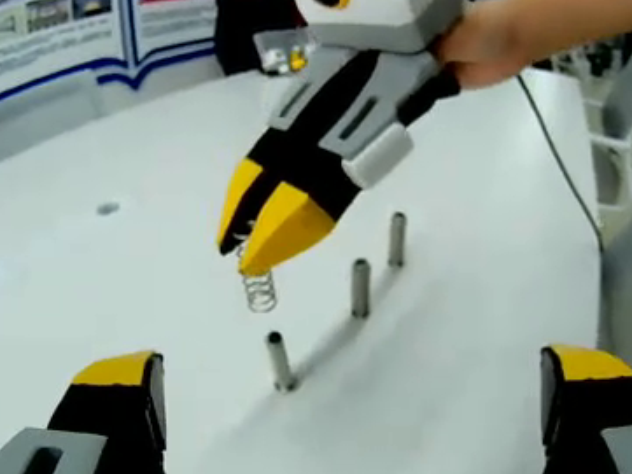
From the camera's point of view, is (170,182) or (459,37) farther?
(170,182)

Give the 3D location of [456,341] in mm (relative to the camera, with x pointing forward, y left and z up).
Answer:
(282, -112, -89)

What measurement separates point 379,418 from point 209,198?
37.5 centimetres

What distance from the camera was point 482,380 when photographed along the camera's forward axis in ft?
0.812

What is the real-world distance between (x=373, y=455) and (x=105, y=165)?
667mm

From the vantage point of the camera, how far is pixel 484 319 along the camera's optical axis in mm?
297

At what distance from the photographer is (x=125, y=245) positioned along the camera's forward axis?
0.416 m

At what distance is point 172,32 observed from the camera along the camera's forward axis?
2061mm

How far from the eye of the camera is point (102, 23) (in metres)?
1.655

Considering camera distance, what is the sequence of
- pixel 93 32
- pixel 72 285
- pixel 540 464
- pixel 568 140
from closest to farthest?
pixel 540 464 < pixel 72 285 < pixel 568 140 < pixel 93 32

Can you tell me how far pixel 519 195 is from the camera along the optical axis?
461 millimetres

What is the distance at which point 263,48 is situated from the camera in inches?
53.77

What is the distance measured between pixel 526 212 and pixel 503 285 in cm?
15.2

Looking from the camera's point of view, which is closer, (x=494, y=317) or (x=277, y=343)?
(x=277, y=343)

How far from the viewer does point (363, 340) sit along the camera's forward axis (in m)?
0.295

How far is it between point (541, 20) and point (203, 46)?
8.613 feet

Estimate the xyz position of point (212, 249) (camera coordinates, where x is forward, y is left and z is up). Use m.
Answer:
(0.406, 0.116, -0.016)

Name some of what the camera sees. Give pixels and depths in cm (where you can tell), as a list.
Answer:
- spring (261, 287)
- bare pin (280, 359): 23.5 cm
